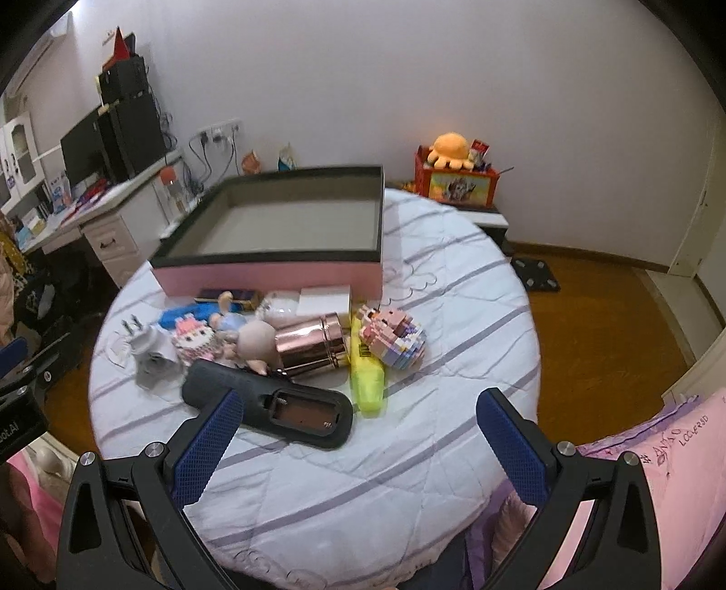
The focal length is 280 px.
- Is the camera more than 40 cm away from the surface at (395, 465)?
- Nope.
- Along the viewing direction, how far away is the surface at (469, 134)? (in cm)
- About 100.5 cm.
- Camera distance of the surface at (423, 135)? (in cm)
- About 103.5 cm.
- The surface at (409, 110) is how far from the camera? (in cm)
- About 95.0 cm.
